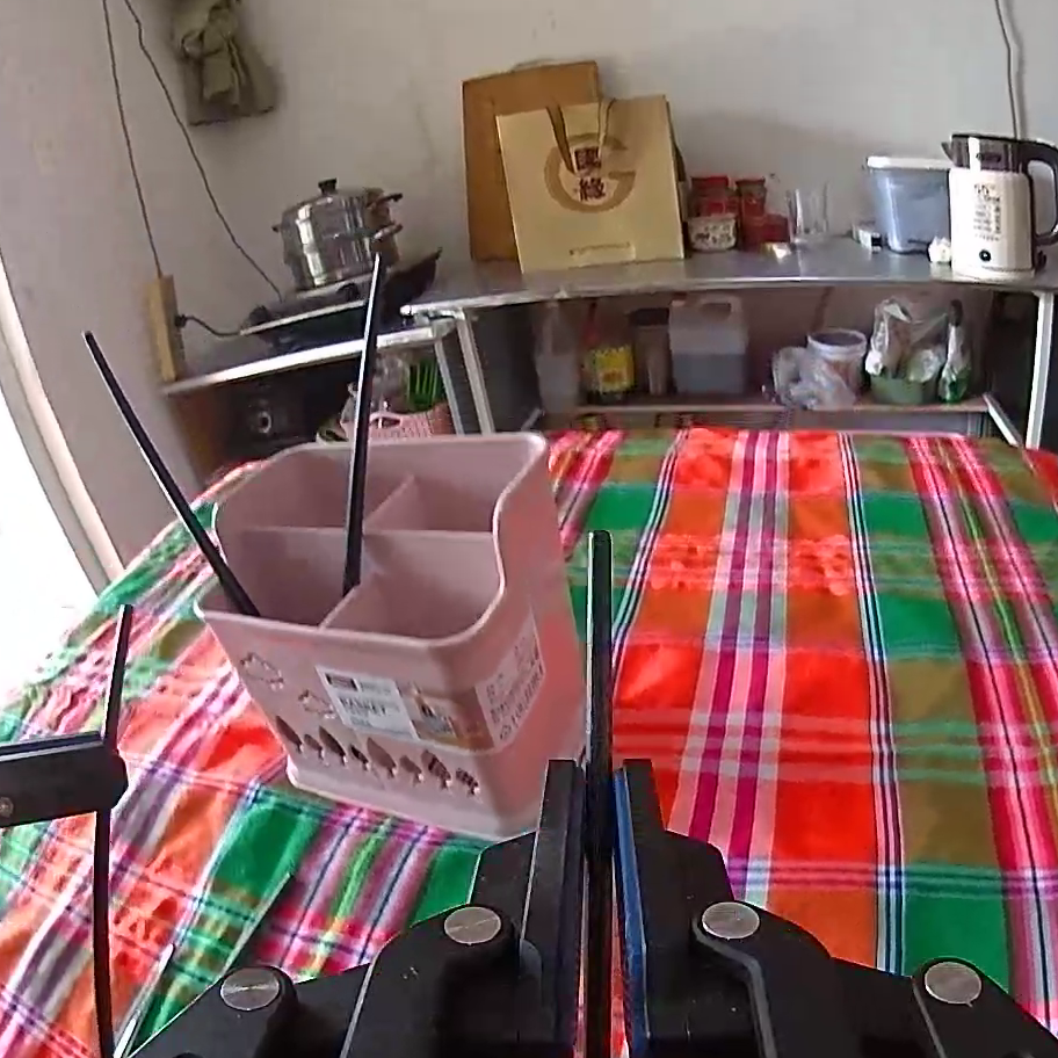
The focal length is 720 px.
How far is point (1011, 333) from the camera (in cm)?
120.6
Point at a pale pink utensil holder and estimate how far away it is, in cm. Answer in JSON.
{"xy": [424, 691], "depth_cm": 24.9}
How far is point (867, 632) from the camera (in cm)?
35.9
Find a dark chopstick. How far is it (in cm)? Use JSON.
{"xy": [360, 455], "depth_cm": 26.1}
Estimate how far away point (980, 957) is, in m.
0.207
